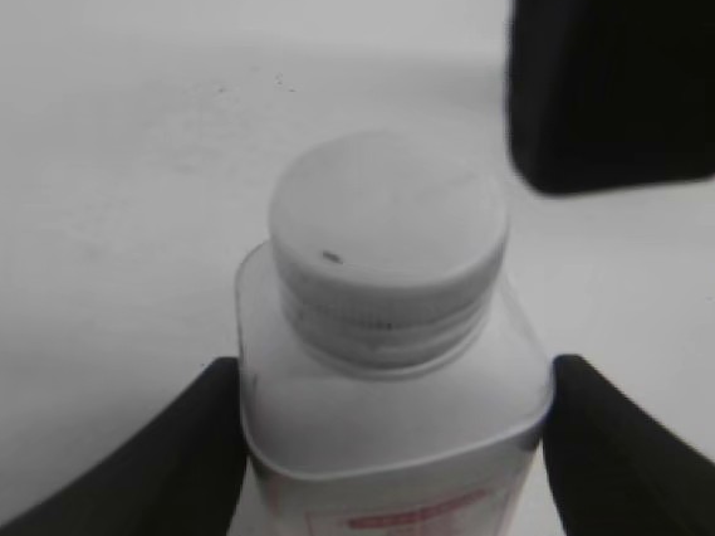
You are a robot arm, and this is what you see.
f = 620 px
[request] Does the white ribbed cap lie closer than 20 millimetres to the tips of the claw? Yes or no?
[reply] no
[request] In this image, is the bottle less than 10 millimetres from the tips of the fingers? Yes or no?
[reply] no
